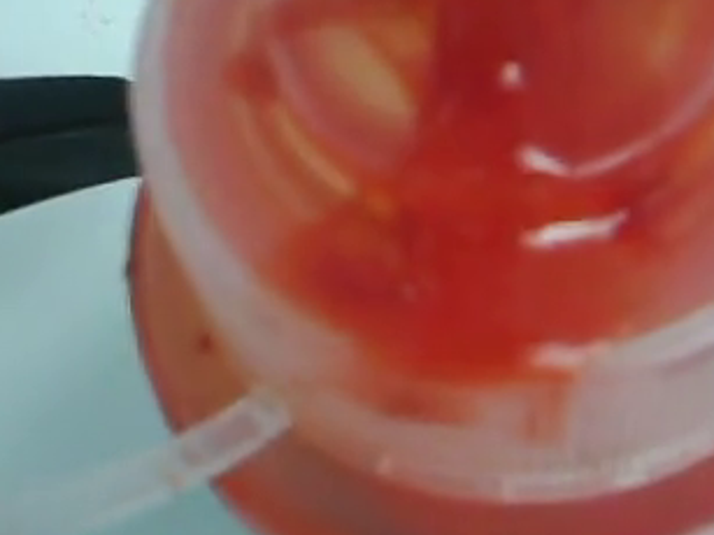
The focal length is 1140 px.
The bottle near (552, 473): less than 20 centimetres from camera?
Yes.
How far is the surface at (559, 473) from where the picture was taken? A rough figure will do. Write numbers in words.
Eight centimetres.
Looking at this photo, what's the depth of the surface at (17, 194)? A rough figure will do. Write numbers in words.
Eighteen centimetres.
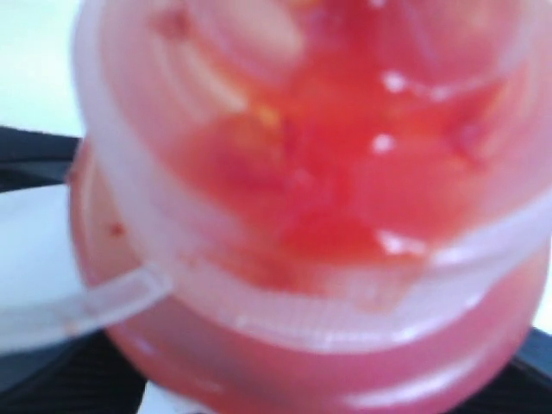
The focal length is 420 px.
The surface at (62, 126): less than 10 centimetres from camera?
No.
How far is the surface at (68, 54) from where the picture was taken? A rough figure will do. Write numbers in words.
Twenty-seven centimetres.
Looking at this photo, what's the depth of the surface at (66, 89)? A rough figure will do. Write numbers in words.
Twenty-six centimetres.
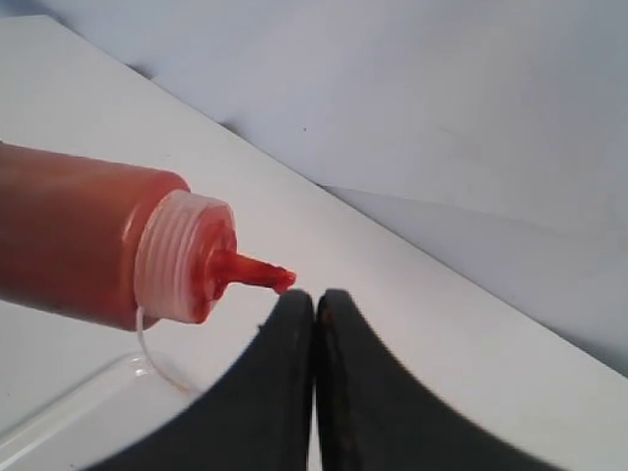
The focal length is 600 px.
The surface at (123, 112): less than 40 centimetres from camera?
No.
How far is the surface at (440, 92) from where the picture was taken? A rough figure will do. Write numbers in words.
Sixty-two centimetres.
Looking at this photo, what's the depth of the surface at (111, 426)? A rough figure will do. Write numbers in words.
Forty-four centimetres.
